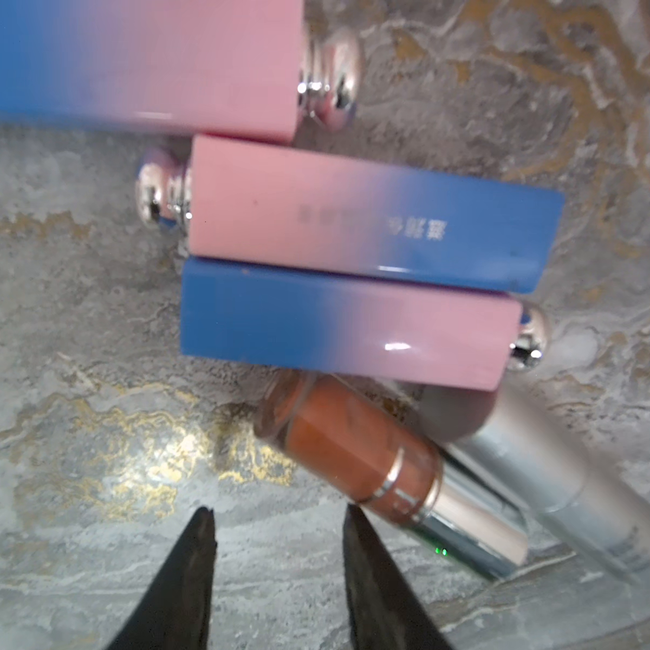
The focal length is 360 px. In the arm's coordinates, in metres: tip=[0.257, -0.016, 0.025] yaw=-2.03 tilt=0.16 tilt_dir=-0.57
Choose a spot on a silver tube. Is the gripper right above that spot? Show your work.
Silver tube: pixel (571, 494)
Going straight down, the gripper lands at: (283, 481)
Error right in the image ≈ 0.069 m
Error up in the image ≈ 0.014 m, after correcting for the viewing angle (in raw pixels, the point is below the landing spot)
Image right, in the arm's axes = (cos(yaw), sin(yaw)) = (cos(-2.03), sin(-2.03)) = (-0.443, -0.896)
Image up, in the arm's axes = (-sin(yaw), cos(yaw)) = (0.896, -0.443)
Move = error right × image right + error up × image up = 0.069 × (-0.443, -0.896) + 0.014 × (0.896, -0.443) = (-0.018, -0.068) m
Target = tip + move = (0.257, -0.016) + (-0.018, -0.068) = (0.239, -0.084) m
Distance to move = √((-0.018)² + (-0.068)²) = 0.070 m
Lined up (within 0.02 m)? 0.070 ≥ 0.02, so no
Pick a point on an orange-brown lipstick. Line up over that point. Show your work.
Orange-brown lipstick: pixel (344, 444)
Going straight down, the gripper lands at: (283, 481)
Error right in the image ≈ 0.014 m
Error up in the image ≈ 0.027 m
Image right, in the arm's axes = (cos(yaw), sin(yaw)) = (cos(-2.03), sin(-2.03)) = (-0.443, -0.896)
Image up, in the arm's axes = (-sin(yaw), cos(yaw)) = (0.896, -0.443)
Move = error right × image right + error up × image up = 0.014 × (-0.443, -0.896) + 0.027 × (0.896, -0.443) = (0.018, -0.025) m
Target = tip + move = (0.257, -0.016) + (0.018, -0.025) = (0.275, -0.041) m
Distance to move = √(0.018² + (-0.025)²) = 0.031 m
Already lined up (within 0.02 m)? 0.031 ≥ 0.02, so no
